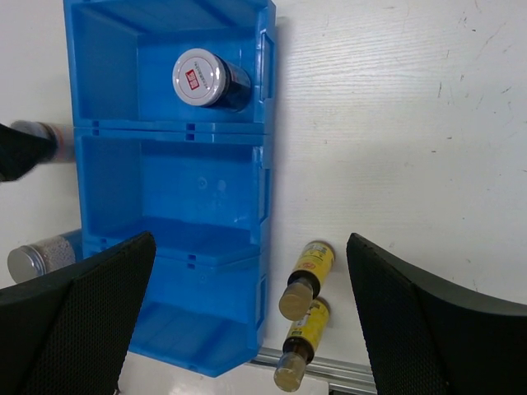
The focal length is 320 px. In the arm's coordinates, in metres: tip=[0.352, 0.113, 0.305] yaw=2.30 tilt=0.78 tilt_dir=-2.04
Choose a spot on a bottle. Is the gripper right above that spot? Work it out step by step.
Bottle: at (306, 280)
Where the gripper would land: (336, 180)
Gap right in the picture: about -0.011 m
Gap up in the picture: about -0.095 m
Picture right, in the arm's axes = (cos(yaw), sin(yaw)) = (cos(2.30), sin(2.30)) = (-0.666, 0.746)
Picture up, in the arm's axes = (-sin(yaw), cos(yaw)) = (-0.746, -0.666)
Move = gap right * picture right + gap up * picture up = -0.011 * (-0.666, 0.746) + (-0.095) * (-0.746, -0.666) = (0.078, 0.055) m
Goal = tip + move = (0.352, 0.113) + (0.078, 0.055) = (0.430, 0.168) m
Length of the move = sqrt(0.078^2 + 0.055^2) = 0.095 m
Lined up (within 0.02 m)? 0.095 >= 0.02, so no
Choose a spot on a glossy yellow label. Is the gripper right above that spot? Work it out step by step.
Glossy yellow label: at (317, 258)
Where the gripper would land: (336, 180)
Gap right in the picture: about -0.009 m
Gap up in the picture: about -0.088 m
Picture right, in the arm's axes = (cos(yaw), sin(yaw)) = (cos(2.30), sin(2.30)) = (-0.666, 0.746)
Picture up, in the arm's axes = (-sin(yaw), cos(yaw)) = (-0.746, -0.666)
Move = gap right * picture right + gap up * picture up = -0.009 * (-0.666, 0.746) + (-0.088) * (-0.746, -0.666) = (0.072, 0.052) m
Goal = tip + move = (0.352, 0.113) + (0.072, 0.052) = (0.424, 0.165) m
Length of the move = sqrt(0.072^2 + 0.052^2) = 0.089 m
Lined up (within 0.02 m)? 0.089 >= 0.02, so no
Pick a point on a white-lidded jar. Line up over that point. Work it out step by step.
White-lidded jar: at (207, 81)
Where the gripper would land: (336, 180)
Gap right in the picture: about -0.128 m
Gap up in the picture: about 0.110 m
Picture right, in the arm's axes = (cos(yaw), sin(yaw)) = (cos(2.30), sin(2.30)) = (-0.666, 0.746)
Picture up, in the arm's axes = (-sin(yaw), cos(yaw)) = (-0.746, -0.666)
Move = gap right * picture right + gap up * picture up = -0.128 * (-0.666, 0.746) + 0.110 * (-0.746, -0.666) = (0.003, -0.169) m
Goal = tip + move = (0.352, 0.113) + (0.003, -0.169) = (0.355, -0.056) m
Length of the move = sqrt(0.003^2 + (-0.169)^2) = 0.169 m
Lined up to begin with (within 0.02 m)? 0.169 >= 0.02, so no
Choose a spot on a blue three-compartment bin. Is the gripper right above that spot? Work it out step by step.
Blue three-compartment bin: at (173, 169)
Where the gripper would land: (336, 180)
Gap right in the picture: about -0.246 m
Gap up in the picture: about 0.007 m
Picture right, in the arm's axes = (cos(yaw), sin(yaw)) = (cos(2.30), sin(2.30)) = (-0.666, 0.746)
Picture up, in the arm's axes = (-sin(yaw), cos(yaw)) = (-0.746, -0.666)
Move = gap right * picture right + gap up * picture up = -0.246 * (-0.666, 0.746) + 0.007 * (-0.746, -0.666) = (0.159, -0.188) m
Goal = tip + move = (0.352, 0.113) + (0.159, -0.188) = (0.511, -0.075) m
Length of the move = sqrt(0.159^2 + (-0.188)^2) = 0.246 m
Lined up (within 0.02 m)? 0.246 >= 0.02, so no
